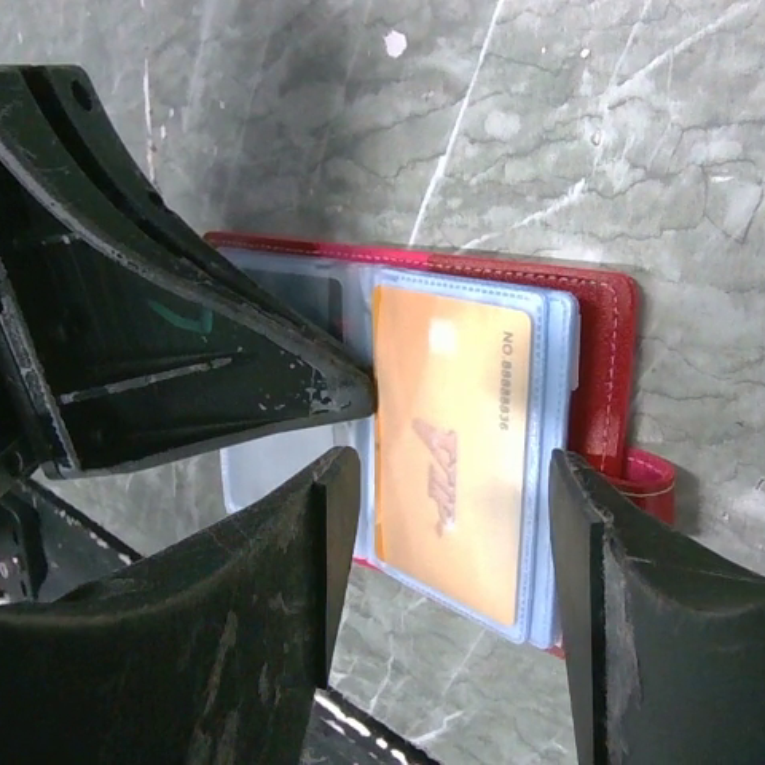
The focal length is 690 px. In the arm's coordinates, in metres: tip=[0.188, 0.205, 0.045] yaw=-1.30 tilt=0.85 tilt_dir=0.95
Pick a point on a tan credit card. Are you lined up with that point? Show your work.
Tan credit card: pixel (450, 343)
Spot straight below the gripper: (519, 433)
Offset right in the image ≈ -0.022 m
Offset up in the image ≈ 0.019 m
Image right, in the arm's axes = (cos(yaw), sin(yaw)) = (cos(-1.30), sin(-1.30)) = (0.267, -0.964)
Image up, in the arm's axes = (-sin(yaw), cos(yaw)) = (0.964, 0.267)
Move = offset right × image right + offset up × image up = -0.022 × (0.267, -0.964) + 0.019 × (0.964, 0.267) = (0.012, 0.026) m
Goal = tip + move = (0.188, 0.205) + (0.012, 0.026) = (0.200, 0.231) m
Length of the move = √(0.012² + 0.026²) = 0.029 m
Lined up (within 0.02 m)? 0.029 ≥ 0.02, so no
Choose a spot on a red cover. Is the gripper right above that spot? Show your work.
Red cover: pixel (604, 290)
Spot straight below the gripper: (519, 433)
Offset right in the image ≈ 0.017 m
Offset up in the image ≈ 0.035 m
Image right, in the arm's axes = (cos(yaw), sin(yaw)) = (cos(-1.30), sin(-1.30)) = (0.267, -0.964)
Image up, in the arm's axes = (-sin(yaw), cos(yaw)) = (0.964, 0.267)
Move = offset right × image right + offset up × image up = 0.017 × (0.267, -0.964) + 0.035 × (0.964, 0.267) = (0.038, -0.007) m
Goal = tip + move = (0.188, 0.205) + (0.038, -0.007) = (0.226, 0.198) m
Length of the move = √(0.038² + (-0.007)²) = 0.039 m
Lined up (within 0.02 m)? 0.039 ≥ 0.02, so no
